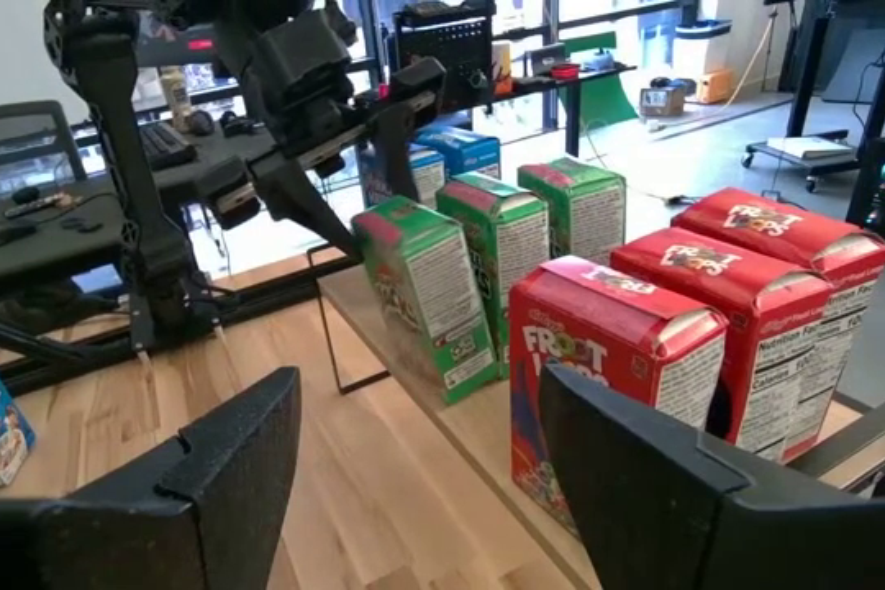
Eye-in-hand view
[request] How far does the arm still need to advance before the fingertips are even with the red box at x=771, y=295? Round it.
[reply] 9 cm ahead.
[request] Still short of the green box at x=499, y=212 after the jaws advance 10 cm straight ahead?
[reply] Yes
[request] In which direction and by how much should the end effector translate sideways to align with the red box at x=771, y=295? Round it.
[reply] For the red box at x=771, y=295: 14 cm to the right.
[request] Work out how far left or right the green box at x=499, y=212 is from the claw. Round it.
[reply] Just about 6 cm to the right.
